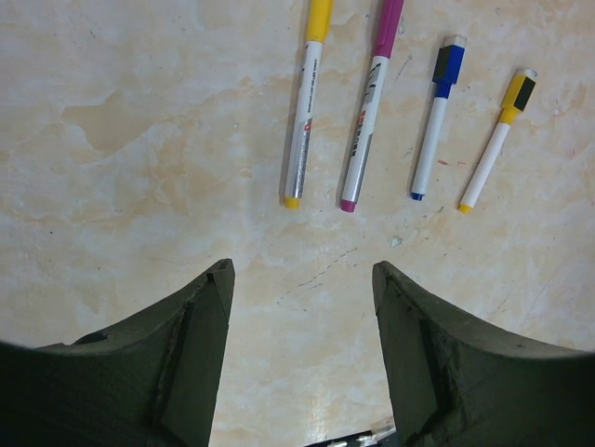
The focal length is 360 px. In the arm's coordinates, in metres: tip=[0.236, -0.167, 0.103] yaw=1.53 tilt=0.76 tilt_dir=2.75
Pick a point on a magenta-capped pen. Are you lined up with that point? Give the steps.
Magenta-capped pen: at (351, 183)
Going straight down, the gripper lands at: (262, 231)
Gap right in the picture ≈ 0.058 m
Gap up in the picture ≈ 0.029 m
Picture right, in the arm's axes = (cos(yaw), sin(yaw)) = (cos(1.53), sin(1.53)) = (0.041, 0.999)
Picture up, in the arm's axes = (-sin(yaw), cos(yaw)) = (-0.999, 0.041)
Move = gap right × picture right + gap up × picture up = 0.058 × (0.041, 0.999) + 0.029 × (-0.999, 0.041) = (-0.027, 0.059) m
Goal = tip + move = (0.236, -0.167) + (-0.027, 0.059) = (0.209, -0.108) m
Distance to move = √((-0.027)² + 0.059²) = 0.065 m
Lined up (within 0.02 m)? 0.065 ≥ 0.02, so no
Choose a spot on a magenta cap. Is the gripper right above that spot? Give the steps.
Magenta cap: at (383, 41)
Going straight down, the gripper lands at: (262, 231)
Gap right in the picture ≈ 0.074 m
Gap up in the picture ≈ 0.116 m
Picture right, in the arm's axes = (cos(yaw), sin(yaw)) = (cos(1.53), sin(1.53)) = (0.041, 0.999)
Picture up, in the arm's axes = (-sin(yaw), cos(yaw)) = (-0.999, 0.041)
Move = gap right × picture right + gap up × picture up = 0.074 × (0.041, 0.999) + 0.116 × (-0.999, 0.041) = (-0.113, 0.079) m
Goal = tip + move = (0.236, -0.167) + (-0.113, 0.079) = (0.123, -0.088) m
Distance to move = √((-0.113)² + 0.079²) = 0.138 m
Lined up (within 0.02 m)? 0.138 ≥ 0.02, so no
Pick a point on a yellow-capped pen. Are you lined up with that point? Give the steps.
Yellow-capped pen: at (522, 86)
Going straight down, the gripper lands at: (262, 231)
Gap right in the picture ≈ 0.188 m
Gap up in the picture ≈ 0.098 m
Picture right, in the arm's axes = (cos(yaw), sin(yaw)) = (cos(1.53), sin(1.53)) = (0.041, 0.999)
Picture up, in the arm's axes = (-sin(yaw), cos(yaw)) = (-0.999, 0.041)
Move = gap right × picture right + gap up × picture up = 0.188 × (0.041, 0.999) + 0.098 × (-0.999, 0.041) = (-0.090, 0.192) m
Goal = tip + move = (0.236, -0.167) + (-0.090, 0.192) = (0.146, 0.025) m
Distance to move = √((-0.090)² + 0.192²) = 0.212 m
Lined up (within 0.02 m)? 0.212 ≥ 0.02, so no
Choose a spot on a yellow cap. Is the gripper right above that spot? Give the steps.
Yellow cap: at (319, 13)
Going straight down, the gripper lands at: (262, 231)
Gap right in the picture ≈ 0.033 m
Gap up in the picture ≈ 0.128 m
Picture right, in the arm's axes = (cos(yaw), sin(yaw)) = (cos(1.53), sin(1.53)) = (0.041, 0.999)
Picture up, in the arm's axes = (-sin(yaw), cos(yaw)) = (-0.999, 0.041)
Move = gap right × picture right + gap up × picture up = 0.033 × (0.041, 0.999) + 0.128 × (-0.999, 0.041) = (-0.127, 0.038) m
Goal = tip + move = (0.236, -0.167) + (-0.127, 0.038) = (0.109, -0.129) m
Distance to move = √((-0.127)² + 0.038²) = 0.133 m
Lined up (within 0.02 m)? 0.133 ≥ 0.02, so no
